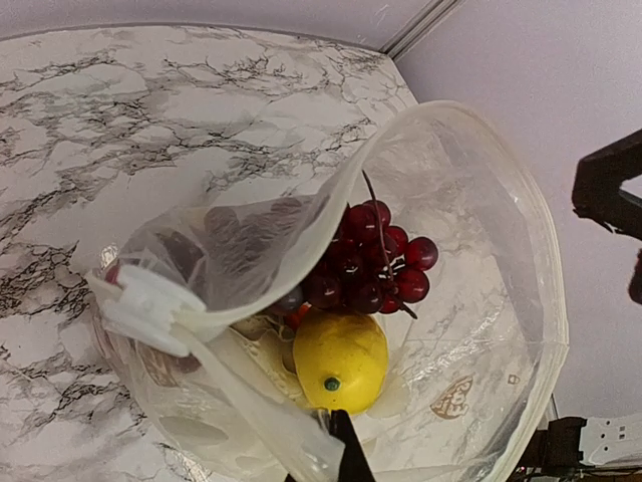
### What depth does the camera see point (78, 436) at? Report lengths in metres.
Close to 0.180 m.

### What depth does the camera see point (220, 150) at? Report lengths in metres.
Close to 0.334 m.

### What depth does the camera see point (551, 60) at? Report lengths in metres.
Close to 0.426 m.

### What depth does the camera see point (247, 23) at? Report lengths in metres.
Close to 0.435 m.

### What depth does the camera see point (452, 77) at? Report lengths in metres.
Close to 0.575 m.

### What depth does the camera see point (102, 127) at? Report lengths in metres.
Close to 0.266 m.

